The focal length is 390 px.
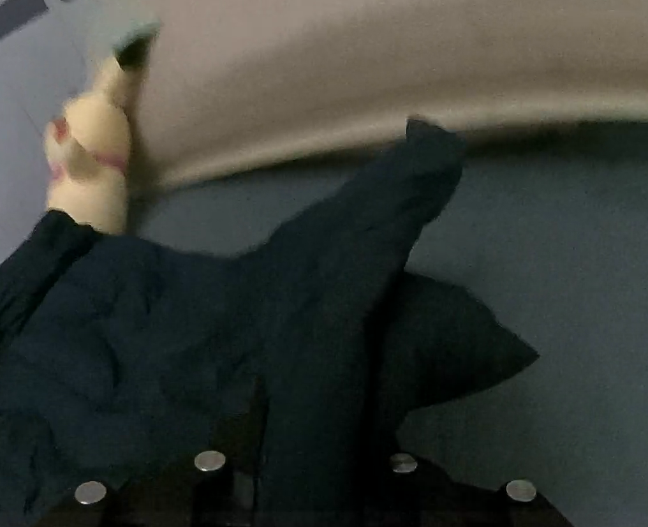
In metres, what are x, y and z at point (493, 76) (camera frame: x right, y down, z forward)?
(0.179, -0.194, 0.351)

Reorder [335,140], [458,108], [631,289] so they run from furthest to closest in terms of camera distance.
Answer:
[335,140] > [458,108] > [631,289]

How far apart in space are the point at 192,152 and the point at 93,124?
6.34 inches

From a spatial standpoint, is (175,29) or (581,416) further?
(175,29)

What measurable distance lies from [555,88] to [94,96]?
59.8 centimetres

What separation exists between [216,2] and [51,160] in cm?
33.0

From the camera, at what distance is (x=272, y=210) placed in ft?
1.673

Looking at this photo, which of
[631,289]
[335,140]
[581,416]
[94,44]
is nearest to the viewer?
[581,416]

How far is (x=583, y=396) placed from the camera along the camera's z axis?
0.824 ft

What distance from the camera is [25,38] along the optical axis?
0.928 m

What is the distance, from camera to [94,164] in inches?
18.97

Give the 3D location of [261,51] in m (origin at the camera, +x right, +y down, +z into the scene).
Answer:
(-0.071, -0.256, 0.423)

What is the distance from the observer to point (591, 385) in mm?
254

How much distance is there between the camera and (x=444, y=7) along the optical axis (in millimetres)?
324

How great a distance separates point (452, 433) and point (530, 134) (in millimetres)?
435

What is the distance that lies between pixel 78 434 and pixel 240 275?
0.407 ft

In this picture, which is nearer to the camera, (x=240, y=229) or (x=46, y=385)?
(x=46, y=385)

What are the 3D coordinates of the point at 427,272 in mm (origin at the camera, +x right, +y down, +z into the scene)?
(101, 9, 377)

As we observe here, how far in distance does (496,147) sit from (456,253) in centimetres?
20.9

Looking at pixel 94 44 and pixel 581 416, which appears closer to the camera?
pixel 581 416

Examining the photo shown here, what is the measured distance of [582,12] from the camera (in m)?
0.265

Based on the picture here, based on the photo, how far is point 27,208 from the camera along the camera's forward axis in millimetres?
1068

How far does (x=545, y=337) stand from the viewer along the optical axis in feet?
0.972
